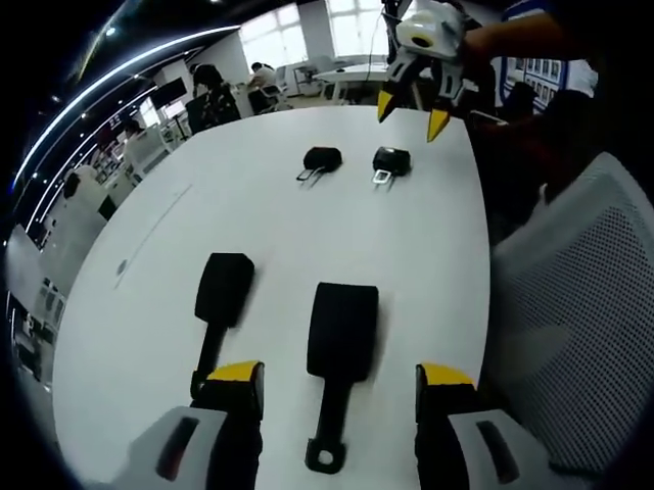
Q: Distance of point (313, 96) from the lens? (Unit: cm)
A: 326.9 cm
Q: Please tell me the depth of point (496, 278) as seen from the camera. (Unit: cm)
A: 19.1 cm
Q: Work out how far point (201, 146) is from the camera's viewpoint. (Unit: cm)
A: 56.0 cm
Q: From point (199, 346), how far is point (168, 243)? (Unit: cm)
A: 21.4 cm
Q: Tell me which of point (168, 243) and point (199, 346) sits nearer to the lens.
A: Point (199, 346)
Q: Is point (264, 89) nearer than 450 cm to the camera or not?
A: Yes
Q: Could you estimate how far point (166, 250) is from the camera? (Unit: cm)
A: 27.4 cm
